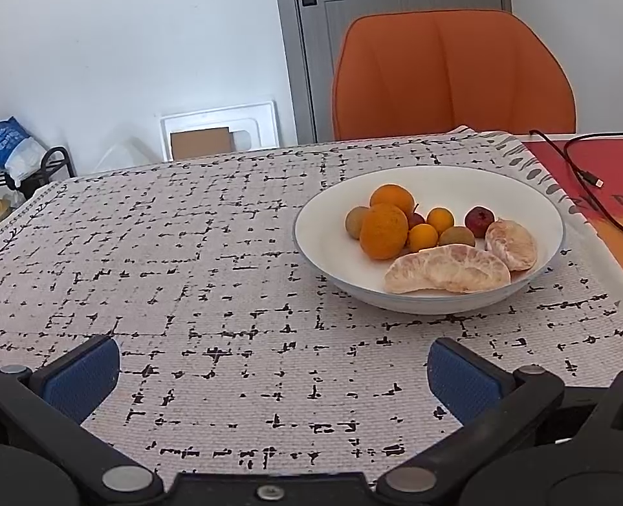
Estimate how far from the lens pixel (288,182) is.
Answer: Around 53.6 centimeters
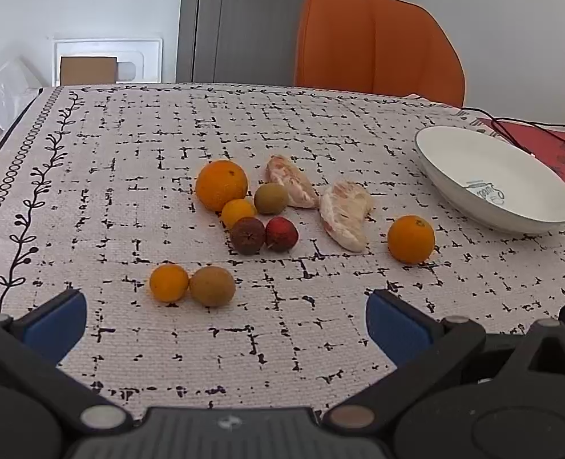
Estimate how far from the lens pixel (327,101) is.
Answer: Around 60.2 centimeters
